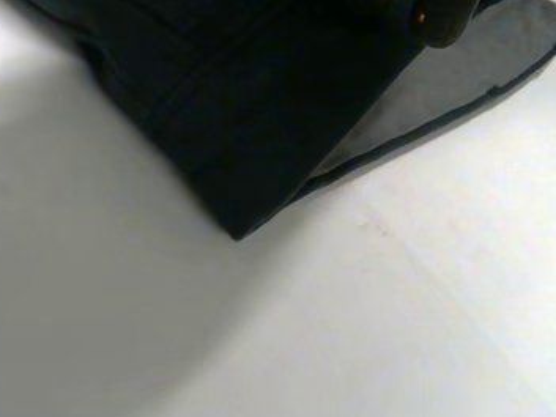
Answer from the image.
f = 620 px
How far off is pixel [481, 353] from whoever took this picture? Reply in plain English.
The depth at pixel [481, 353] is 19.6cm.
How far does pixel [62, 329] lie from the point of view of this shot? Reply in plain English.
Pixel [62, 329] is at a depth of 12.7cm.
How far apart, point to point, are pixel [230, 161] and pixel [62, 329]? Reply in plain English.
Going straight from pixel [230, 161] to pixel [62, 329] covers 6.1cm.
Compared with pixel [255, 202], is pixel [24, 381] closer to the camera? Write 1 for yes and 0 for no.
1
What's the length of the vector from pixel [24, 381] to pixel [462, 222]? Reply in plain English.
Measured point to point, pixel [24, 381] and pixel [462, 222] are 16.0cm apart.
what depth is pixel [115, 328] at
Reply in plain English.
The estimated depth of pixel [115, 328] from the camera is 13.4cm.
